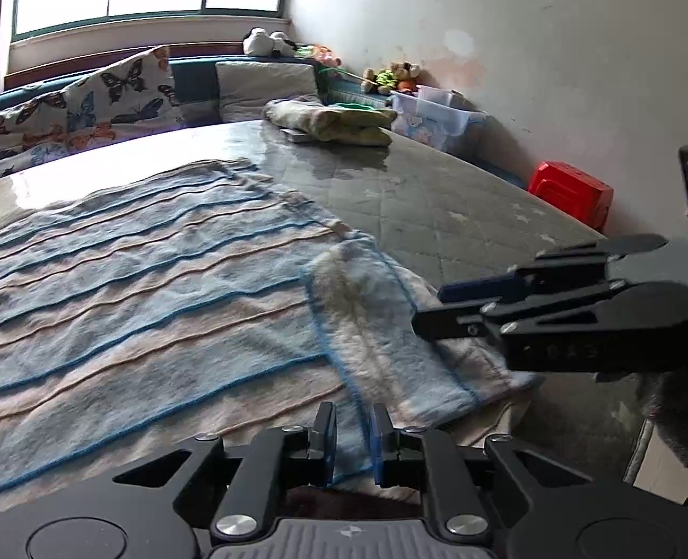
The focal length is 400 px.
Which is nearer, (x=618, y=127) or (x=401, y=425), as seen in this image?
(x=401, y=425)

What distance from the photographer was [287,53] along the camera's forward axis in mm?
2161

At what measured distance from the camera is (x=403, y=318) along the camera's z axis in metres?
0.23

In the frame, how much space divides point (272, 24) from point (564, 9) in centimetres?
217.7

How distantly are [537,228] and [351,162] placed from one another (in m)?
0.26

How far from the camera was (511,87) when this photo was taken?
1669 mm

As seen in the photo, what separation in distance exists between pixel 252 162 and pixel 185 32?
2.57m

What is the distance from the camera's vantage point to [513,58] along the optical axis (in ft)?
5.27

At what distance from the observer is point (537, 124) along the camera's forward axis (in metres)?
1.63

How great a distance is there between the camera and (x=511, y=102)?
5.563ft

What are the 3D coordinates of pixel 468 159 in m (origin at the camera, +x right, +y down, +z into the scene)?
(0.613, -0.604, 1.839)

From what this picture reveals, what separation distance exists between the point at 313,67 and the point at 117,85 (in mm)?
1171

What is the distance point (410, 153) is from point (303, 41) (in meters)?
2.65

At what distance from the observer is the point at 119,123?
5.022 feet

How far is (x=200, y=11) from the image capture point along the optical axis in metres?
2.29

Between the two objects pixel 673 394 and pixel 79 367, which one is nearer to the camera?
pixel 673 394

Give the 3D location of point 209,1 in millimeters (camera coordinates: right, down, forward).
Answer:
(-1008, -2114, 2295)

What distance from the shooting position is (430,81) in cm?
199.9

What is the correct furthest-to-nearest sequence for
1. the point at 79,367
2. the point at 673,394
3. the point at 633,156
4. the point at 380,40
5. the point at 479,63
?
the point at 380,40 → the point at 479,63 → the point at 633,156 → the point at 79,367 → the point at 673,394

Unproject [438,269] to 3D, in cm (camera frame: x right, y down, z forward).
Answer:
(7.6, -0.9, 31.3)

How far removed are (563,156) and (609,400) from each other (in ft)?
5.72

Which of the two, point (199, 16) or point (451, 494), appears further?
point (199, 16)

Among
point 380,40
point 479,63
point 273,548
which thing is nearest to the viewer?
point 273,548
